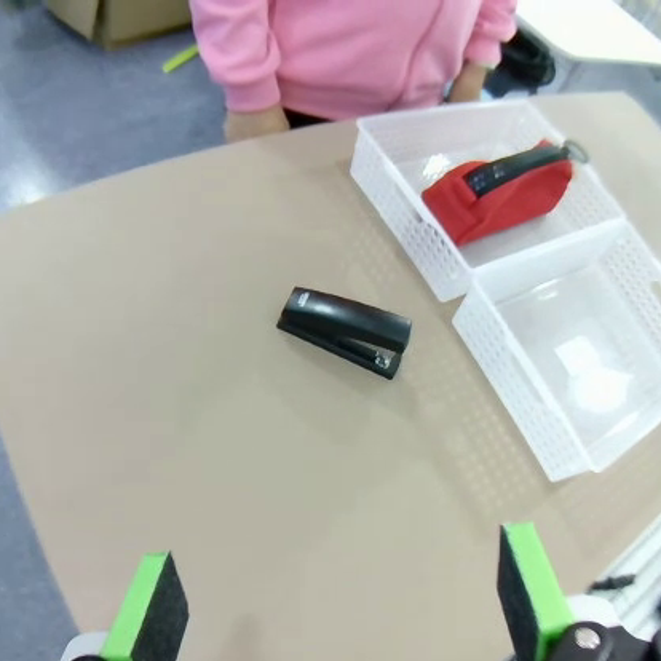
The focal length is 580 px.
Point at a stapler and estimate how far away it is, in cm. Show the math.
Pixel: (344, 334)
Edge pixels: (287, 302), (403, 351)
Apparent size = √((403 − 287)² + (351 − 302)²) = 126 px
True size ≈ 11.1 cm
Depth = focal length × true size ÷ apparent size = 580 × 11.1 ÷ 126 = 51.1 cm
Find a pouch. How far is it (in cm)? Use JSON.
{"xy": [497, 190], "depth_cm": 54.1}
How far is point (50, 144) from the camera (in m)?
1.77
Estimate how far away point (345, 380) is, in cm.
52.6
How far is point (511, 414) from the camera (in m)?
0.54
